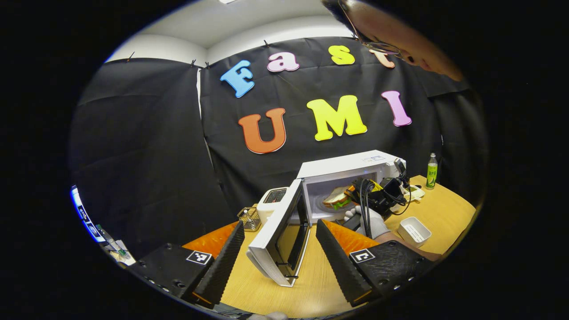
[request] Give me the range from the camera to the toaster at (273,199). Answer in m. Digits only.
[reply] 0.518
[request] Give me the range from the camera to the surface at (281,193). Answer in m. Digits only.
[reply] 0.571
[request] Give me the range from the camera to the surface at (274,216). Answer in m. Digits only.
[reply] 0.256
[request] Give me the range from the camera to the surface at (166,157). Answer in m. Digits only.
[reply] 0.585
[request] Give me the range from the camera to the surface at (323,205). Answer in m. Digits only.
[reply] 0.577
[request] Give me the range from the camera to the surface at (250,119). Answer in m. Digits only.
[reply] 0.839
